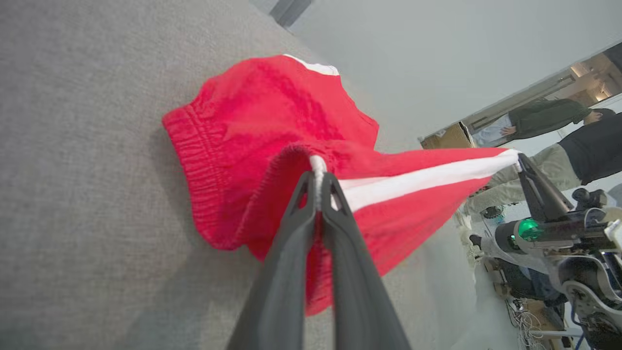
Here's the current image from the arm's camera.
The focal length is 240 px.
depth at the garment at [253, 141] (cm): 16
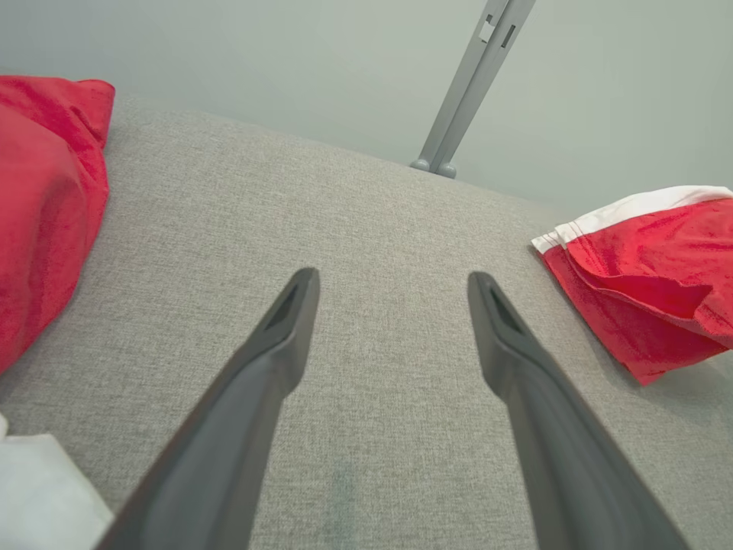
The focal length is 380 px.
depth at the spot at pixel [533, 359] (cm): 7
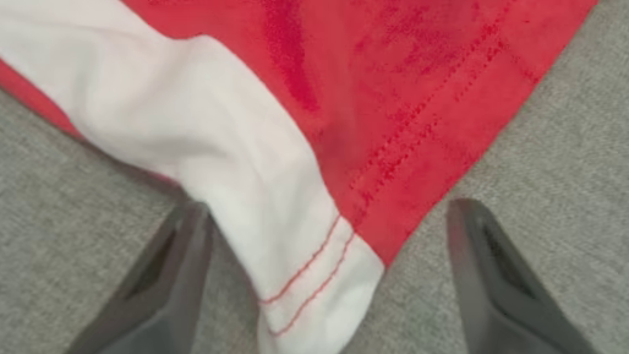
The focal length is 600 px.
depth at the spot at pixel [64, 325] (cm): 12
